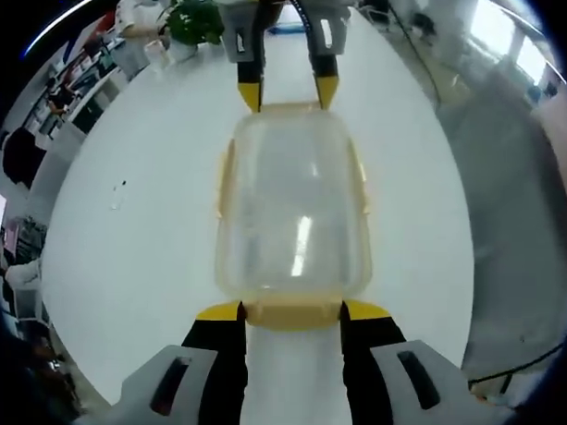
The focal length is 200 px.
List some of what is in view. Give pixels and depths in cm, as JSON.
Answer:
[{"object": "yellow end latch", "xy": [292, 313], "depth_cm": 11.3}]

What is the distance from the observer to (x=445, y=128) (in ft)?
0.808

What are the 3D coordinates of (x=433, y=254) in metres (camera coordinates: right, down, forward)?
(0.176, 0.051, 0.179)

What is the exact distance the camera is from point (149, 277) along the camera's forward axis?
8.27 inches

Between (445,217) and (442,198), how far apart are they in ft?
0.094

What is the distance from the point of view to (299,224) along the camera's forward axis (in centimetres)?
19.7

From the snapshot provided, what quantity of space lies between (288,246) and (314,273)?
38 millimetres

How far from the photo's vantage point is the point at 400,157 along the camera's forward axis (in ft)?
0.762

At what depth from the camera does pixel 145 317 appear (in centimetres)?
18.8

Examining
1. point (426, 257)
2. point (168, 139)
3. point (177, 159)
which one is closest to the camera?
point (426, 257)

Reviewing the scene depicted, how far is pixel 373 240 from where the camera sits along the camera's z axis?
197 millimetres

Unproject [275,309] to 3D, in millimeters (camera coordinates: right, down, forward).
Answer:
(-6, 61, 113)

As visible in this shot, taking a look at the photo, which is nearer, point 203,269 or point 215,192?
point 203,269

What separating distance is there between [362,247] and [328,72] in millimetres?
175

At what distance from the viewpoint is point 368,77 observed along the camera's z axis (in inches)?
12.52

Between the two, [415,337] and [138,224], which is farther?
[138,224]

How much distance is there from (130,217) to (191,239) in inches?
5.64

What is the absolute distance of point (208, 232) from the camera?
0.224 meters
